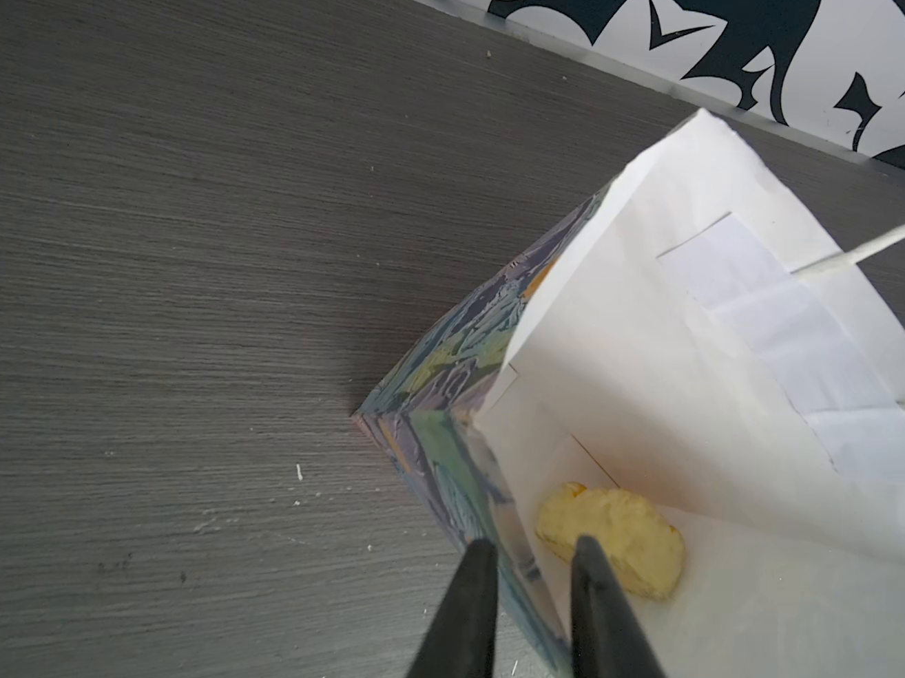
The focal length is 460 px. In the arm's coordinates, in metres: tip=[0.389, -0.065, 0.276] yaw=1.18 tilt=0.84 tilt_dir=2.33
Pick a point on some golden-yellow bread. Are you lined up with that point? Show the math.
Golden-yellow bread: pixel (643, 564)
Going straight down, the gripper lands at: (506, 563)
Error right in the image ≈ 0.134 m
Error up in the image ≈ -0.034 m
Image right, in the arm's axes = (cos(yaw), sin(yaw)) = (cos(1.18), sin(1.18)) = (0.381, 0.925)
Image up, in the arm's axes = (-sin(yaw), cos(yaw)) = (-0.925, 0.381)
Move = error right × image right + error up × image up = 0.134 × (0.381, 0.925) + (-0.034) × (-0.925, 0.381) = (0.083, 0.111) m
Target = tip + move = (0.389, -0.065) + (0.083, 0.111) = (0.472, 0.046) m
Length of the move = √(0.083² + 0.111²) = 0.139 m
Lined up (within 0.02 m)? 0.139 ≥ 0.02, so no
